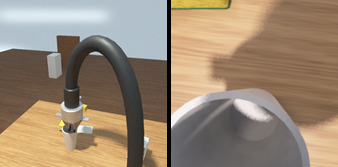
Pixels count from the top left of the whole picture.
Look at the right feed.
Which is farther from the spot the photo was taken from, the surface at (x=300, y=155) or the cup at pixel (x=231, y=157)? cup at pixel (x=231, y=157)
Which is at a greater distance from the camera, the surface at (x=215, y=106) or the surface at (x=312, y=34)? surface at (x=312, y=34)
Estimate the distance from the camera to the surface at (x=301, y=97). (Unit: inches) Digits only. 8.1
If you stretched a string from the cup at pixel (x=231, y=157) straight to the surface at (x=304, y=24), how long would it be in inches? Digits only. 4.5
